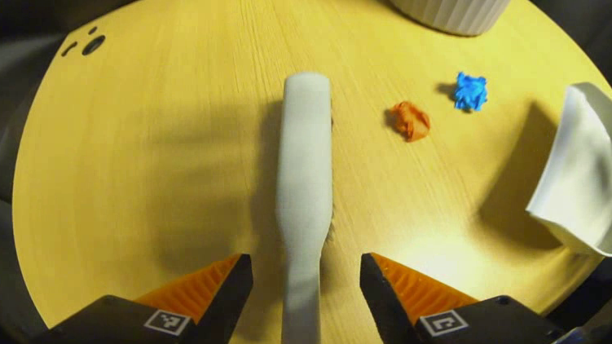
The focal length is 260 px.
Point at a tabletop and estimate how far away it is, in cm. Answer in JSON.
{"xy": [163, 153], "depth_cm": 23.1}
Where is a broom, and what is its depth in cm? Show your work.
Location: (302, 201)
Edges: (281, 238), (327, 238)
Apparent size = 327 − 281 = 46 px
True size ≈ 2.6 cm
Distance from the camera = focal length × true size / apparent size = 260 × 2.6 / 46 = 14.7 cm
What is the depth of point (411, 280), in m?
0.103
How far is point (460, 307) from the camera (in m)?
0.065
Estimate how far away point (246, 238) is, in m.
0.196
